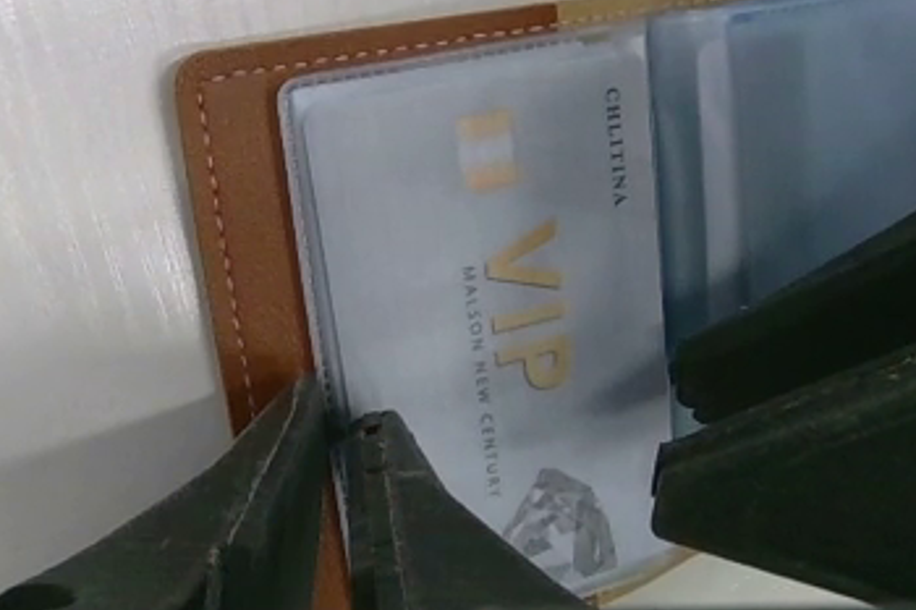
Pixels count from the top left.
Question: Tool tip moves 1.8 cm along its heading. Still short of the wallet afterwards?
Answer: yes

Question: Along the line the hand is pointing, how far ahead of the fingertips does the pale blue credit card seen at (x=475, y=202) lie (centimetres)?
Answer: Roughly 2.7 cm.

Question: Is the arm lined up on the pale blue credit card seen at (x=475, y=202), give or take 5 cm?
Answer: yes

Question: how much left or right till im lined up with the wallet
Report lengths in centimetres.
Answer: 1.2 cm to the left, approximately.

